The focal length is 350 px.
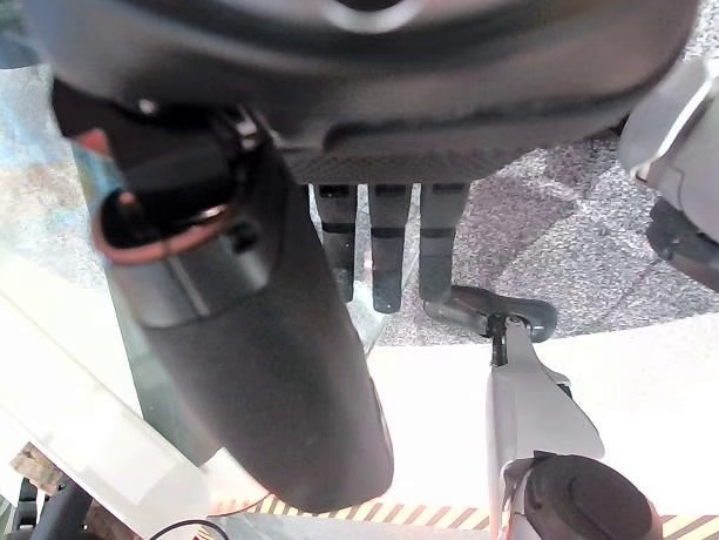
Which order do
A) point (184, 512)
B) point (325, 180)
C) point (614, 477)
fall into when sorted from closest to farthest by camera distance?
point (325, 180), point (614, 477), point (184, 512)

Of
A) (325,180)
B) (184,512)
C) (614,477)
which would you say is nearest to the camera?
(325,180)

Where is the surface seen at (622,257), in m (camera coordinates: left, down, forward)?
(-0.383, -0.018, 0.520)

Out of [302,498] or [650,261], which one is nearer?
[302,498]

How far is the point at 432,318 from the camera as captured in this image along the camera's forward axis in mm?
638

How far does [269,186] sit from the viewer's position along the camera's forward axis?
0.063m

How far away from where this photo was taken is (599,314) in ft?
1.852

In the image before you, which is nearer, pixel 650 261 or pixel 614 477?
pixel 614 477

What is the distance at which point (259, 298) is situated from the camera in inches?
2.56

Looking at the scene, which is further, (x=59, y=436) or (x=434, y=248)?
(x=59, y=436)

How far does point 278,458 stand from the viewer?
0.083 metres

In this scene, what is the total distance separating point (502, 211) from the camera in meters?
0.545

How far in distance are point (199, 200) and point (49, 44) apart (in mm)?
27

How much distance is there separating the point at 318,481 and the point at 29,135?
37.2cm

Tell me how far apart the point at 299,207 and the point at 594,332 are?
65.5 centimetres

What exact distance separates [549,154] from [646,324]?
311mm

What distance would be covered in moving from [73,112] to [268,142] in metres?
0.029

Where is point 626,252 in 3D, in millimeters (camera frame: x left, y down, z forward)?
(-386, -24, 515)

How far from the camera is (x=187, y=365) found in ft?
0.223

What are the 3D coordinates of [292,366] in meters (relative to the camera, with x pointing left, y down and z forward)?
(0.015, 0.021, 0.075)

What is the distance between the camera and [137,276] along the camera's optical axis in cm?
6.0

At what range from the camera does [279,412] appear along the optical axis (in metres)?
0.078

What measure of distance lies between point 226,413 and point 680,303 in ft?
2.212
